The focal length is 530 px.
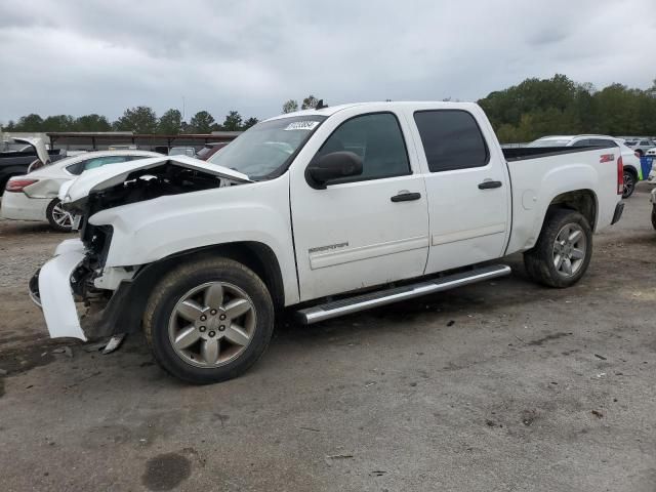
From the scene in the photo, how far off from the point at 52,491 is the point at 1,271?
17.9 feet

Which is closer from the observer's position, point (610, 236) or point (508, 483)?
point (508, 483)

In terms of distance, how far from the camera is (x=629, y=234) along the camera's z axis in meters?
9.06

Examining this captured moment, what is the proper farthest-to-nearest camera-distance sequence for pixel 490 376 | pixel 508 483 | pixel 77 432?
pixel 490 376, pixel 77 432, pixel 508 483

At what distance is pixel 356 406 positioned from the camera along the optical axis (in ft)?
10.8

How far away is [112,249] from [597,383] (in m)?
3.24

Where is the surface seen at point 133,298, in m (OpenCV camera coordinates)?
(-1.24, 0.34, 3.40)

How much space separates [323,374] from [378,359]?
472 millimetres

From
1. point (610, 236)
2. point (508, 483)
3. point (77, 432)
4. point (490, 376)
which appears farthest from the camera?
point (610, 236)

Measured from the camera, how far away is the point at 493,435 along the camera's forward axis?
9.68 ft

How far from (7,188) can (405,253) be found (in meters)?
8.77

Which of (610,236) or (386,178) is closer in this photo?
(386,178)

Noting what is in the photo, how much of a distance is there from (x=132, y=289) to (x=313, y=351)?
1508 mm

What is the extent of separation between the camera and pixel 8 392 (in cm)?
359

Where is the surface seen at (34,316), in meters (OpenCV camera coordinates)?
(-2.82, 0.67, 5.12)

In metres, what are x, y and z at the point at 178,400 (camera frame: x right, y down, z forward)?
(-0.96, 0.99, 3.42)

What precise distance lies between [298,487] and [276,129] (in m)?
2.97

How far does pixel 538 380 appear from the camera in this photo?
3.58 meters

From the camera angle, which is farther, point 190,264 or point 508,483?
point 190,264

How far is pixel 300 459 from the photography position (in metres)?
2.77

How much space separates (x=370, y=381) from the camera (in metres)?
3.63

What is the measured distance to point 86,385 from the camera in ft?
12.0

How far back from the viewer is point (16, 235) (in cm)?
1019
